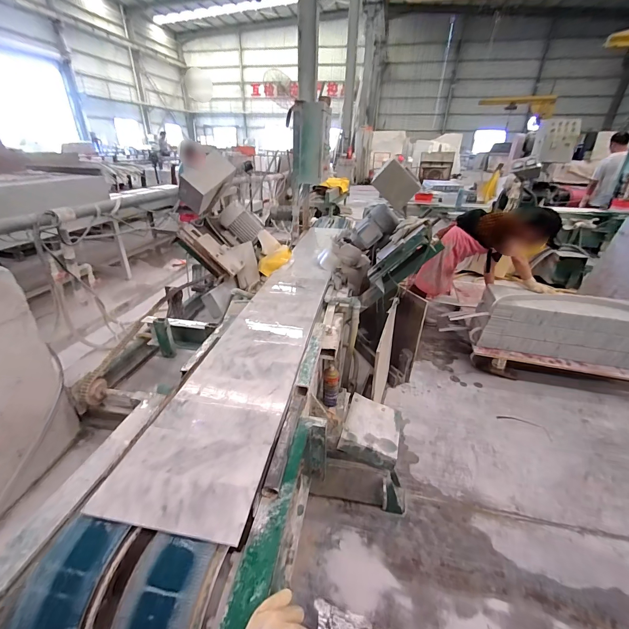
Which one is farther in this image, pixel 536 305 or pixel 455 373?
pixel 455 373

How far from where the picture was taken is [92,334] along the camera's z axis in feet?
7.767

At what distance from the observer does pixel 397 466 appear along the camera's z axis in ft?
4.839

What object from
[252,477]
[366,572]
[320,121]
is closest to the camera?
[252,477]

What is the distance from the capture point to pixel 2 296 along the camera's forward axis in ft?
3.780

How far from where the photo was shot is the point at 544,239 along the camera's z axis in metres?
2.016

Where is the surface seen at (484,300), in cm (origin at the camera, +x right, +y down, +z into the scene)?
(111.6, -9.2, 203.0)

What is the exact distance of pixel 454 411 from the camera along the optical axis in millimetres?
1771

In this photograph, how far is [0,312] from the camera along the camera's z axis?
1150mm

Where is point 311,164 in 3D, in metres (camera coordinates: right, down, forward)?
(-0.024, -1.094, 2.252)

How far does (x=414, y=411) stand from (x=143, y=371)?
170.8cm

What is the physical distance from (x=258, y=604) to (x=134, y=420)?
524 millimetres

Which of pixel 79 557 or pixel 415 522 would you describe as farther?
pixel 415 522

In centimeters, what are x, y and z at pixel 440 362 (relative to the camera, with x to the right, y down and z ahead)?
(90.2, 34.5, 221.9)

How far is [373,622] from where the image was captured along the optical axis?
998 millimetres

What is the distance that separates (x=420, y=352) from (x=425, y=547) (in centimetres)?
136.3

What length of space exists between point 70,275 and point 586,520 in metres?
2.964

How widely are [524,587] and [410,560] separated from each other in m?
0.383

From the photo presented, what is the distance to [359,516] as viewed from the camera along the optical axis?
1271 millimetres

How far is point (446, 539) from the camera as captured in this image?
121.2cm

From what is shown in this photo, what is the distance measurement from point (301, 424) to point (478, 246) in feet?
6.408

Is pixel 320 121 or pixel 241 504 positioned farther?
pixel 320 121

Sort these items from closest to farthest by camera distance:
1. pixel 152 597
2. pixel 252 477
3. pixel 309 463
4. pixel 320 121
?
pixel 152 597 → pixel 252 477 → pixel 309 463 → pixel 320 121
